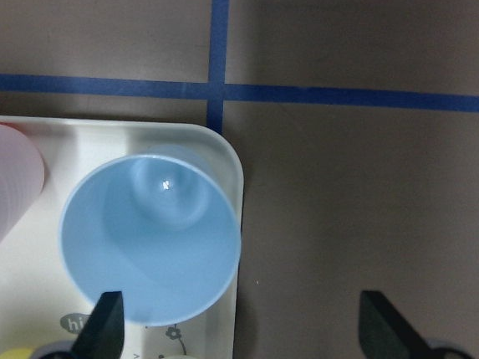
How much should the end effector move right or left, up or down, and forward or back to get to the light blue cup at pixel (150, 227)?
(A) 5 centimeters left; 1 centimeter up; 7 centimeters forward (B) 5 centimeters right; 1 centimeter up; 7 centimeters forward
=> A
